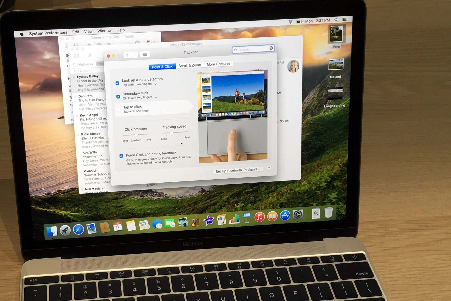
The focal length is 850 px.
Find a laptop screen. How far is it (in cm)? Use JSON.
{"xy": [184, 126], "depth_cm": 65.4}
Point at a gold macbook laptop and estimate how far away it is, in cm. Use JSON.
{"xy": [199, 255], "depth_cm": 67.1}
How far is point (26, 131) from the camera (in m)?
0.65
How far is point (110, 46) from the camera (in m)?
0.64
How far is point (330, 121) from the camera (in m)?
0.66
